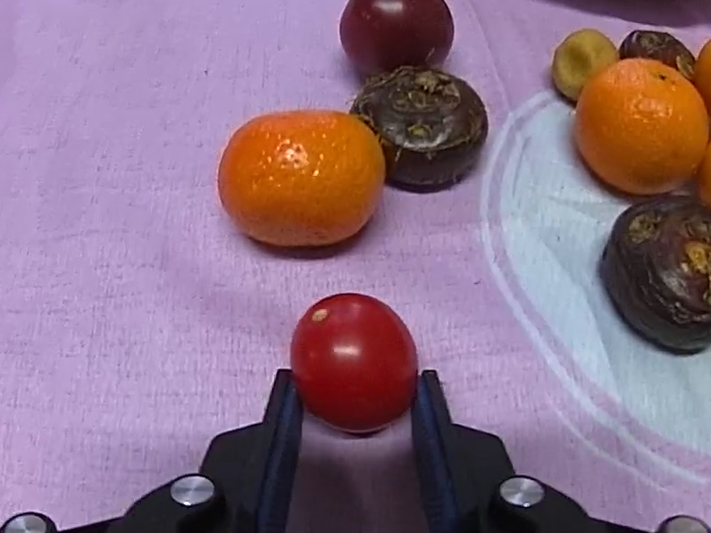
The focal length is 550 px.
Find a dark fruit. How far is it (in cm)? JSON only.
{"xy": [673, 264], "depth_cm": 12.4}
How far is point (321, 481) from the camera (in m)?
0.116
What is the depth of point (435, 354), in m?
0.133
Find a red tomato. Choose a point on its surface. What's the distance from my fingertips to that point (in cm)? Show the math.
Where the fingertips would meet: at (353, 397), depth ≈ 13.1 cm
Red tomato: at (355, 357), depth ≈ 10.7 cm
Ahead = object depth - fingertip depth = 10.7 - 13.1 = -2.4 cm
Right of the fingertips ≈ 0.0 cm
Down from the fingertips ≈ -1.4 cm
Straight-line distance = sqrt(ahead^2 + right^2 + down^2) = sqrt((-2.4)^2 + 0.0^2 + (-1.4)^2) = 2.8 cm
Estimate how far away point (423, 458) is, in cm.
9.9
